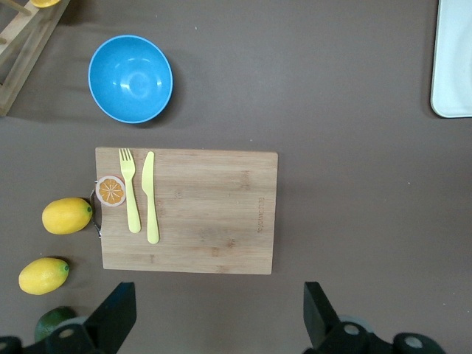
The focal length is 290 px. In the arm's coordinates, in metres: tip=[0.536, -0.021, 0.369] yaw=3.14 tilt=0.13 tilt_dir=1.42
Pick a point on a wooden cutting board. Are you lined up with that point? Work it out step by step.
Wooden cutting board: at (215, 195)
Going straight down, the gripper lands at: (236, 170)
Gap right in the picture ~ -0.040 m
Gap up in the picture ~ -0.046 m
Picture right, in the arm's axes = (cos(yaw), sin(yaw)) = (cos(3.14), sin(3.14)) = (-1.000, 0.002)
Picture up, in the arm's axes = (-sin(yaw), cos(yaw)) = (-0.002, -1.000)
Move = gap right * picture right + gap up * picture up = -0.040 * (-1.000, 0.002) + (-0.046) * (-0.002, -1.000) = (0.040, 0.046) m
New position = tip + move = (0.536, -0.021) + (0.040, 0.046) = (0.576, 0.025) m
Distance to move = sqrt(0.040**2 + 0.046**2) = 0.061 m
Lined up (within 0.02 m)? 0.061 >= 0.02, so no
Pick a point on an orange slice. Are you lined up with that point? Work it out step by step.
Orange slice: at (110, 193)
Going straight down, the gripper lands at: (236, 170)
Gap right in the picture ~ -0.235 m
Gap up in the picture ~ -0.037 m
Picture right, in the arm's axes = (cos(yaw), sin(yaw)) = (cos(3.14), sin(3.14)) = (-1.000, 0.002)
Picture up, in the arm's axes = (-sin(yaw), cos(yaw)) = (-0.002, -1.000)
Move = gap right * picture right + gap up * picture up = -0.235 * (-1.000, 0.002) + (-0.037) * (-0.002, -1.000) = (0.235, 0.037) m
New position = tip + move = (0.536, -0.021) + (0.235, 0.037) = (0.771, 0.016) m
Distance to move = sqrt(0.235**2 + 0.037**2) = 0.238 m
Lined up (within 0.02 m)? 0.238 >= 0.02, so no
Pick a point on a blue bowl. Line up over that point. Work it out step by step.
Blue bowl: at (130, 73)
Going straight down, the gripper lands at: (236, 170)
Gap right in the picture ~ -0.180 m
Gap up in the picture ~ 0.175 m
Picture right, in the arm's axes = (cos(yaw), sin(yaw)) = (cos(3.14), sin(3.14)) = (-1.000, 0.002)
Picture up, in the arm's axes = (-sin(yaw), cos(yaw)) = (-0.002, -1.000)
Move = gap right * picture right + gap up * picture up = -0.180 * (-1.000, 0.002) + 0.175 * (-0.002, -1.000) = (0.180, -0.175) m
New position = tip + move = (0.536, -0.021) + (0.180, -0.175) = (0.716, -0.196) m
Distance to move = sqrt(0.180**2 + (-0.175)**2) = 0.251 m
Already lined up (within 0.02 m)? 0.251 >= 0.02, so no
